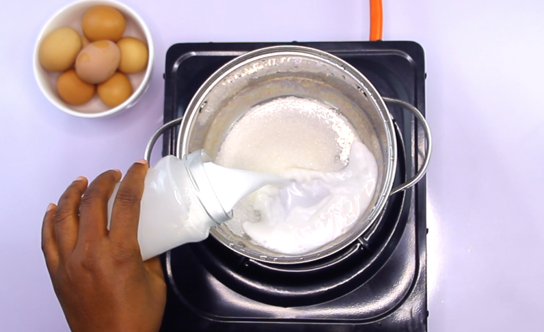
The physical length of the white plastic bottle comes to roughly 0.158 metres.
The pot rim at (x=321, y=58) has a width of 0.215 metres.
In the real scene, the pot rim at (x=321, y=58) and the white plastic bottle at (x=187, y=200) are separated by 0.205 metres, point to point.
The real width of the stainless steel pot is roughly 0.231 metres.
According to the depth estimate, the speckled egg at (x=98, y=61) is 0.600 metres from the camera.
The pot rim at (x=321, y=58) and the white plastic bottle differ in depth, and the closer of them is the white plastic bottle.
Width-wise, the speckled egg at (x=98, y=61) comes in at 0.041 metres.
